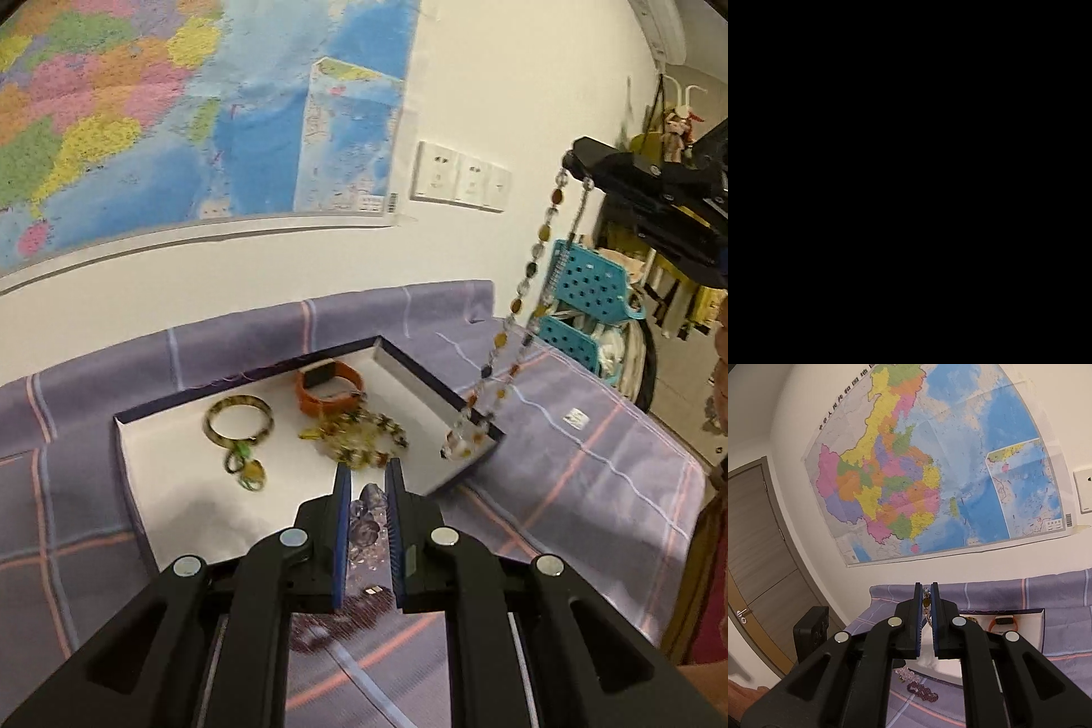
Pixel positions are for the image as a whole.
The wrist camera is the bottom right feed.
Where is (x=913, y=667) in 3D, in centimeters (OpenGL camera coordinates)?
(0.2, -28.0, -32.5)

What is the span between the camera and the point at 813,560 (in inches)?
51.96

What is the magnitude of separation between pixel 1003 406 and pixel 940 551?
40.0cm

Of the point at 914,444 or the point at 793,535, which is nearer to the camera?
the point at 914,444

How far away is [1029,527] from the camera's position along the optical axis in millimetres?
301

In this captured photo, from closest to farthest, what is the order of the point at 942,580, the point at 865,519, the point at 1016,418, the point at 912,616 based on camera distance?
the point at 912,616 → the point at 1016,418 → the point at 942,580 → the point at 865,519

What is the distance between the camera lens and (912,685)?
0.277m

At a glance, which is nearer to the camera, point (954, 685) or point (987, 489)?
point (954, 685)

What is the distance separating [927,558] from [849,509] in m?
0.364

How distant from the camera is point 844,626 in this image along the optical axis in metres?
1.552

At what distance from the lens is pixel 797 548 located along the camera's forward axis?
133.2cm

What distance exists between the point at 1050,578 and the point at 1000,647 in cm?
37.4

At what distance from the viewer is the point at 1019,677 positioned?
3.8 centimetres

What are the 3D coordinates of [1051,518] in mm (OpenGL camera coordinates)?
(288, 56, -262)

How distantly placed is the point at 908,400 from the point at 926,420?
80 millimetres

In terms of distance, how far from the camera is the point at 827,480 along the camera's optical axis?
64.7 centimetres

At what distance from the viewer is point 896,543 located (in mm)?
566
